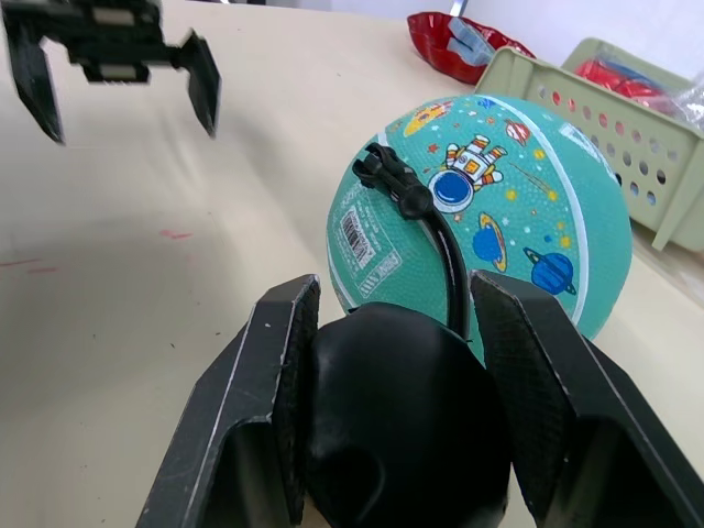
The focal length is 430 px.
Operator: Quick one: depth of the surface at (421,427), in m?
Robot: 0.068m
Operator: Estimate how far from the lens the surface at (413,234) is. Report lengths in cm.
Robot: 18.5cm
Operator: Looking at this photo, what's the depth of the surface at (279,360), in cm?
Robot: 6.6cm
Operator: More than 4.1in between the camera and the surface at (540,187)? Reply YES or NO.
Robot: YES
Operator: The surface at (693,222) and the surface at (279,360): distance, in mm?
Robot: 500mm
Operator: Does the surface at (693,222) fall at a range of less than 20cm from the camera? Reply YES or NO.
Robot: NO
